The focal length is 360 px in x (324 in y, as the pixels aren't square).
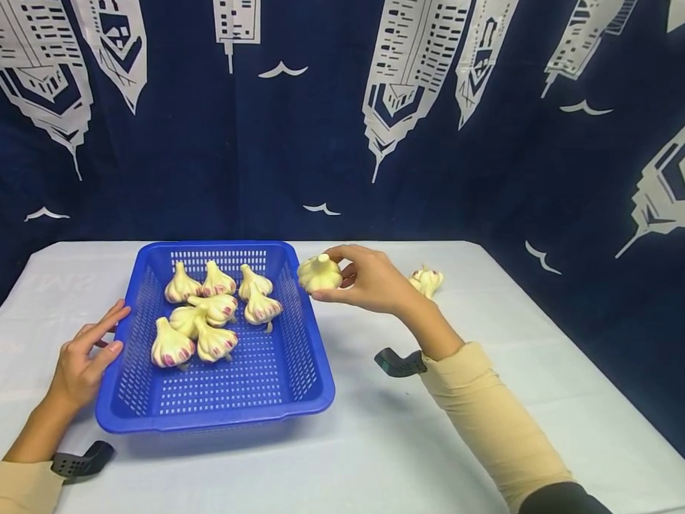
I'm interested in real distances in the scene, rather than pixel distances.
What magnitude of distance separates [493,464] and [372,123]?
1.930 ft

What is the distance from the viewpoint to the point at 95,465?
14.60 inches

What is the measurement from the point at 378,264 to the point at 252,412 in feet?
0.77

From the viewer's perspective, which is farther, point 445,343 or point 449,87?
point 449,87

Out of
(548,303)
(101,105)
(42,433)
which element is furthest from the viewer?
(548,303)

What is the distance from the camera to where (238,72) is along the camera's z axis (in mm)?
544

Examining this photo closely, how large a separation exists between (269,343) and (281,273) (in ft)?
0.45

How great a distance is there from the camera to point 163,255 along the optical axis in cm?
58.5

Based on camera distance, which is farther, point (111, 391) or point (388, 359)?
point (388, 359)

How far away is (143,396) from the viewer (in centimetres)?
43.6

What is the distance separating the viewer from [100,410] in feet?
1.13

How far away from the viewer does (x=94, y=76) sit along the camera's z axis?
0.48 meters

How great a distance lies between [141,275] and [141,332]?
105 mm

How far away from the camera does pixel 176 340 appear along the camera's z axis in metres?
0.49

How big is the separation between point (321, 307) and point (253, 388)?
22.1 centimetres

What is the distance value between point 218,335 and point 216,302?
0.07 meters

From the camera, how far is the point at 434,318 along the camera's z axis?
0.43m

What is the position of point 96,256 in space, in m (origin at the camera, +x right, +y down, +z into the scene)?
(-0.517, 0.000, 0.687)

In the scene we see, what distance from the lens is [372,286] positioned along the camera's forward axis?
1.429 ft

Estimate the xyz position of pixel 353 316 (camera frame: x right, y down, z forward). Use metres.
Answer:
(0.019, 0.123, 0.675)

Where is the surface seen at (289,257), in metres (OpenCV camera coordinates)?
(-0.093, 0.002, 0.629)

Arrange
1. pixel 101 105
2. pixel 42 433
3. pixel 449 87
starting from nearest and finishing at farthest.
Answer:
1. pixel 42 433
2. pixel 101 105
3. pixel 449 87

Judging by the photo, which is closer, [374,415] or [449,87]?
[374,415]
